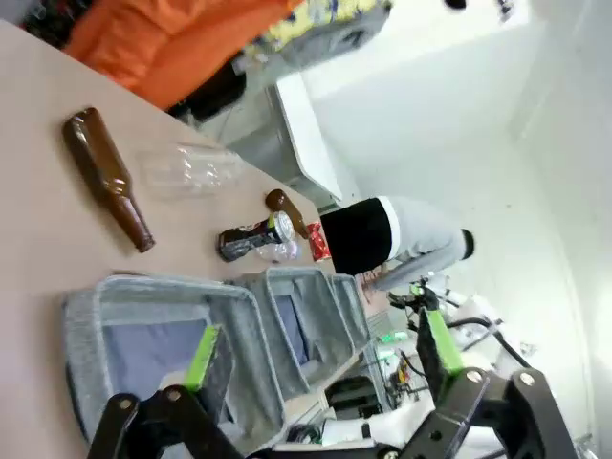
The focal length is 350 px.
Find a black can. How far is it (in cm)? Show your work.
Pixel: (234, 243)
Edge pixels: (217, 249), (291, 223)
Size in pixels = √((291 − 217)² + (249 − 223)²) = 78 px
Actual size ≈ 13.8 cm
Depth = focal length × actual size ÷ size in pixels = 350 × 13.8 ÷ 78 = 61.9 cm
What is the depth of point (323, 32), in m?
1.049
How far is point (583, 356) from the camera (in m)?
2.677
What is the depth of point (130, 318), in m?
0.361
